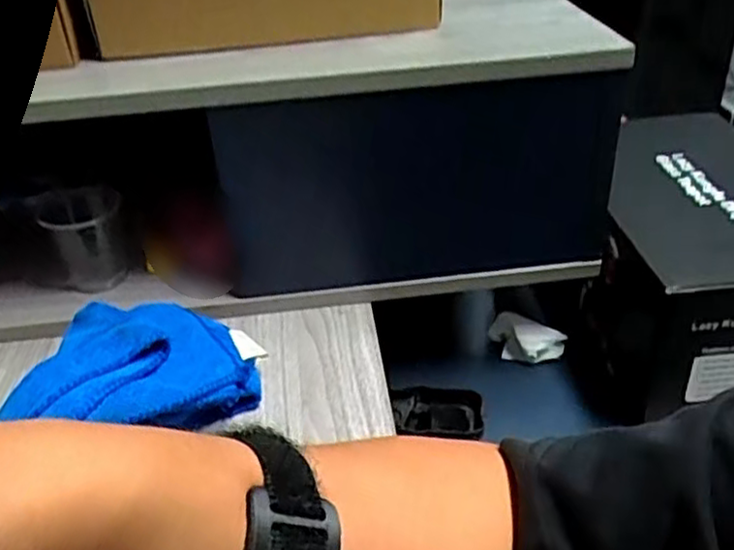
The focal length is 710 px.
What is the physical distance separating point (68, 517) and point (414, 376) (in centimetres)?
49.4

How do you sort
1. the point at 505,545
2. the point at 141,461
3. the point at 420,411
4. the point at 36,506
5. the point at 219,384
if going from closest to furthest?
the point at 36,506, the point at 141,461, the point at 505,545, the point at 219,384, the point at 420,411

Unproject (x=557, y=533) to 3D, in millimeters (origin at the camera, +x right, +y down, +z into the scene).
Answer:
(67, 91, 251)

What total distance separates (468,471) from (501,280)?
0.35 meters

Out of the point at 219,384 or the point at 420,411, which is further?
the point at 420,411

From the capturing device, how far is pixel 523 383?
25.91 inches

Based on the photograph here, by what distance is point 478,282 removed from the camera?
1.985 ft

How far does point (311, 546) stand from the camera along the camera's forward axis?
0.21 meters

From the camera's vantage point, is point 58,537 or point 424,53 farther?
point 424,53

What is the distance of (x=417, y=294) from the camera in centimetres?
60.9

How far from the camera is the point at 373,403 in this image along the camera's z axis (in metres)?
0.51

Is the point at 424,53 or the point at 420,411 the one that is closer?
the point at 424,53

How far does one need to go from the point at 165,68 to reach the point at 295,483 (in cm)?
42.4

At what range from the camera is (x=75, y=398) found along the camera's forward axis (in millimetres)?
420

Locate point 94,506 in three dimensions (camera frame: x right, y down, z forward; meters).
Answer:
(-0.061, 0.051, 0.158)

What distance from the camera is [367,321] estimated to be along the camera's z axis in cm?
58.3

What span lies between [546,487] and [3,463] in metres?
0.18

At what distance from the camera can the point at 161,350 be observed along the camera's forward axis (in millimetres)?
474

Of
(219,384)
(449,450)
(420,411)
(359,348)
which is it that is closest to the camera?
(449,450)

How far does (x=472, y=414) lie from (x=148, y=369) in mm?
284

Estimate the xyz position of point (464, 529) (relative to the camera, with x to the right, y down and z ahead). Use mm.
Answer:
(34, 89, 250)

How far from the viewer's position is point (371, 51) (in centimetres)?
53.0

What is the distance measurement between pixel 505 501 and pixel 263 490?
10.6 cm
